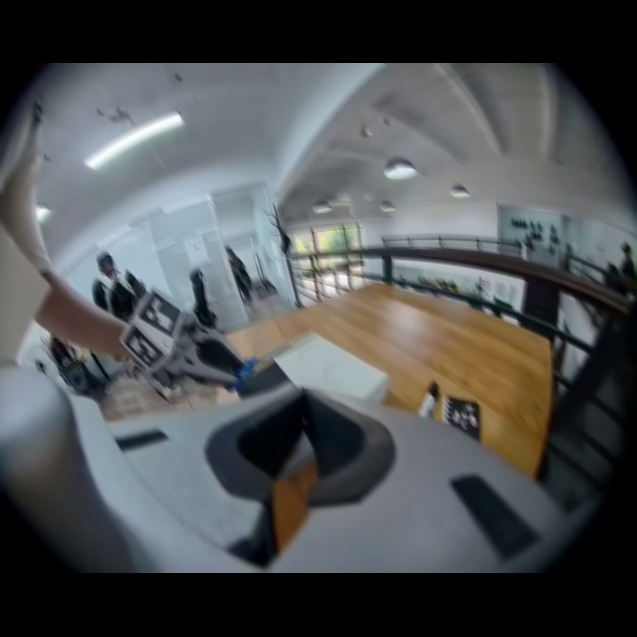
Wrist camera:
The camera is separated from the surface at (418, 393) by 30.1 cm.
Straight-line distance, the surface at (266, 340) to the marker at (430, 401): 57.7 cm.
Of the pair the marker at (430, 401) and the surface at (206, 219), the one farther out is the surface at (206, 219).
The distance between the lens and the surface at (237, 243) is 374.4 cm.
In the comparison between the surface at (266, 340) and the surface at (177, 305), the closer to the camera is the surface at (177, 305).
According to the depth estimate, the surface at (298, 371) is 34.1 cm from the camera.
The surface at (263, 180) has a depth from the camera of 191.7 cm.
